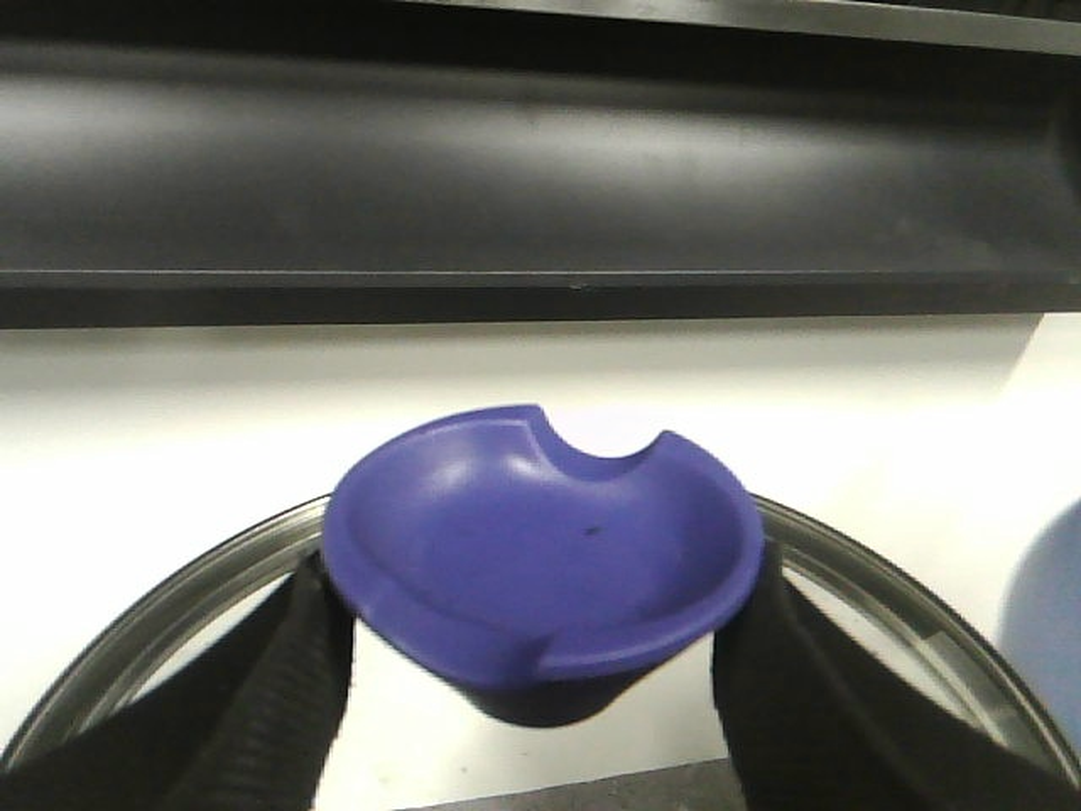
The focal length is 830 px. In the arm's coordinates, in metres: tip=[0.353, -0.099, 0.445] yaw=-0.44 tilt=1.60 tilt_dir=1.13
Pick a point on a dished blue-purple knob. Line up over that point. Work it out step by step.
Dished blue-purple knob: pixel (541, 566)
Spot straight below the gripper: (538, 608)
Error right in the image ≈ 0.001 m
Error up in the image ≈ 0.005 m
Image right, in the arm's axes = (cos(yaw), sin(yaw)) = (cos(-0.44), sin(-0.44)) = (0.905, -0.426)
Image up, in the arm's axes = (-sin(yaw), cos(yaw)) = (0.426, 0.905)
Move = error right × image right + error up × image up = 0.001 × (0.905, -0.426) + 0.005 × (0.426, 0.905) = (0.003, 0.004) m
Target = tip + move = (0.353, -0.099) + (0.003, 0.004) = (0.356, -0.095) m
Length of the move = √(0.003² + 0.004²) = 0.005 m
Lined up to begin with (within 0.02 m)? 0.005 < 0.02, so yes
